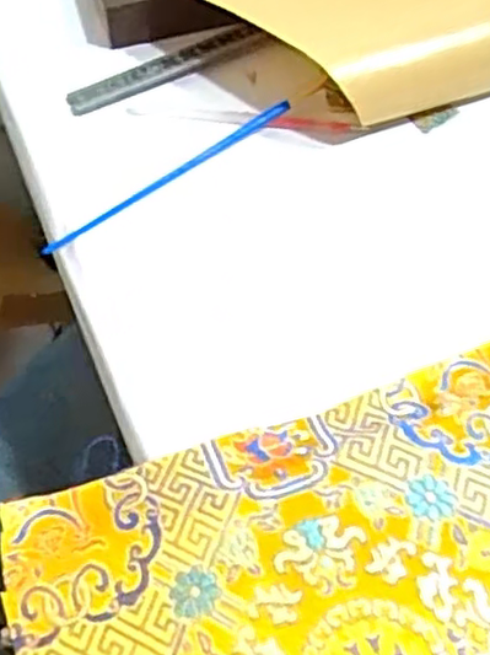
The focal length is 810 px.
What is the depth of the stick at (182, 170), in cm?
33.9
